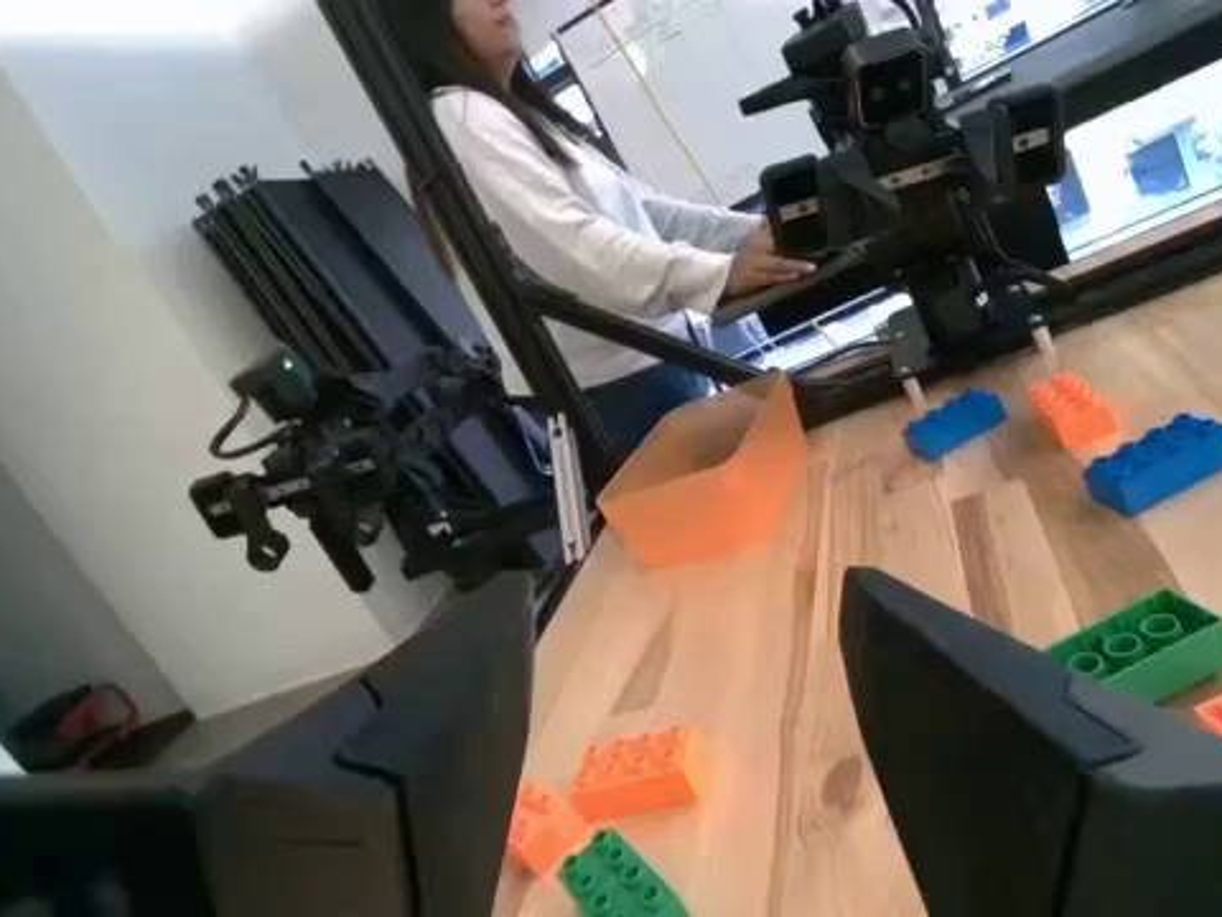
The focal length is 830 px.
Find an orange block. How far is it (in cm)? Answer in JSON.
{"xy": [640, 775], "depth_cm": 39.3}
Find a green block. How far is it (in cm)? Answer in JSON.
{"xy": [1159, 648], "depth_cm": 30.9}
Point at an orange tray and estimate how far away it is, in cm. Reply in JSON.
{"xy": [696, 497], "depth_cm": 59.5}
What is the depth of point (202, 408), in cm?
276.9
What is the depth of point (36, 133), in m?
2.49
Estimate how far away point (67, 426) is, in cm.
286.0
